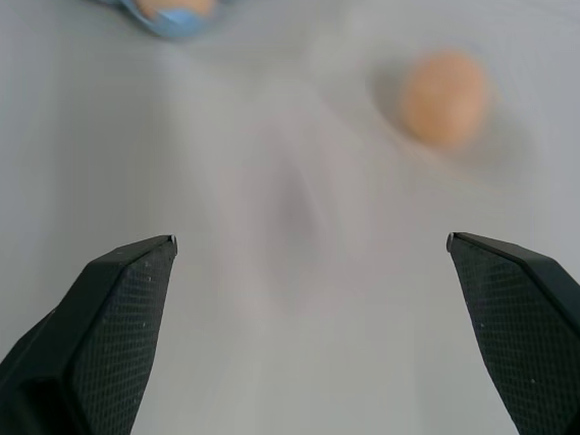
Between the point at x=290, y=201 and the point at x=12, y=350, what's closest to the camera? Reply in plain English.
The point at x=12, y=350 is the nearer one.
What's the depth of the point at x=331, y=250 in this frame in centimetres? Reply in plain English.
18.4 centimetres from the camera.
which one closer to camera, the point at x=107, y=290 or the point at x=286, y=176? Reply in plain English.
The closer one is the point at x=107, y=290.
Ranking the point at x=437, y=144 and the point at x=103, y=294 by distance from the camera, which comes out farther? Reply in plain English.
The point at x=437, y=144 lies farther out.
